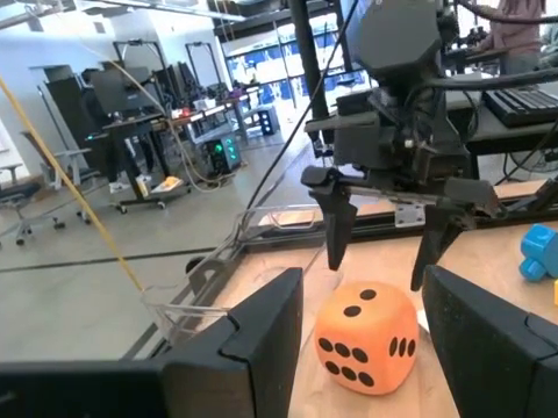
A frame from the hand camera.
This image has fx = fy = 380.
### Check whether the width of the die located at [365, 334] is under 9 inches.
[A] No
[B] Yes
[B] Yes

